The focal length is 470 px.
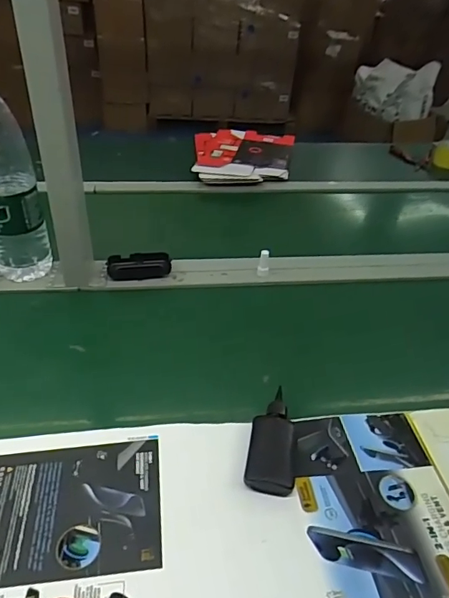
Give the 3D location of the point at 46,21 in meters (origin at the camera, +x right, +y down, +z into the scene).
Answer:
(-0.213, -0.332, 0.562)

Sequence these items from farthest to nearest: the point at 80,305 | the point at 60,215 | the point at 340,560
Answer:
the point at 80,305 > the point at 60,215 > the point at 340,560

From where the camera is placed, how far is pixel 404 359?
38.92 inches

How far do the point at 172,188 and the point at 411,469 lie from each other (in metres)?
0.790

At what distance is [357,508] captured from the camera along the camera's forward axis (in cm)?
51.1

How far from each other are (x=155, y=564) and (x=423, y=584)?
25.8 centimetres

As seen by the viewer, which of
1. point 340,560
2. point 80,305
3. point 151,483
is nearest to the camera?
point 340,560

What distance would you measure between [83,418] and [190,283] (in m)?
0.405

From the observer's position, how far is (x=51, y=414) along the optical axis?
97.8 centimetres

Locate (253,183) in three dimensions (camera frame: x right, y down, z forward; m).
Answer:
(0.073, -0.289, 1.177)

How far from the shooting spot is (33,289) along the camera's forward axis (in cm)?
79.6

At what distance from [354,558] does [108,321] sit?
59.9cm

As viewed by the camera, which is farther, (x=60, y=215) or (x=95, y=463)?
(x=60, y=215)

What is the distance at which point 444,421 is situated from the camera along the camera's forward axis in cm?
60.5

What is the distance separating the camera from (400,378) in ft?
3.299

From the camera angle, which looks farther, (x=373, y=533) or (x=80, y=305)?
(x=80, y=305)

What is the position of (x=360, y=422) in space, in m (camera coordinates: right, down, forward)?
(0.173, 0.156, 0.597)

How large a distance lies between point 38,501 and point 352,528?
0.330 metres

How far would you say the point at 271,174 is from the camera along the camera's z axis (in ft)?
3.954

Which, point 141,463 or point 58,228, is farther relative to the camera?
point 58,228

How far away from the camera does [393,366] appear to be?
40.06 inches

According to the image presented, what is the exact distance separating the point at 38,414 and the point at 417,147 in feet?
4.571

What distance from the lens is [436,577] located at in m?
0.458
